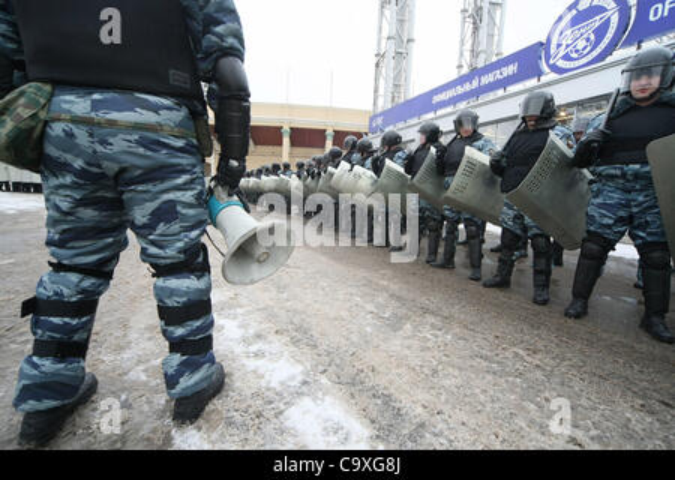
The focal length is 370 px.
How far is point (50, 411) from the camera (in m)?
1.286
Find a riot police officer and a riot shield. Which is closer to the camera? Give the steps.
Riot police officer: at (513, 177), depth ≈ 284.0 cm
Riot shield: at (555, 195), depth ≈ 257.5 cm
Comparison: 257.5 < 284.0
Closer: riot shield
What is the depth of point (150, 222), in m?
1.288
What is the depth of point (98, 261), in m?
1.354
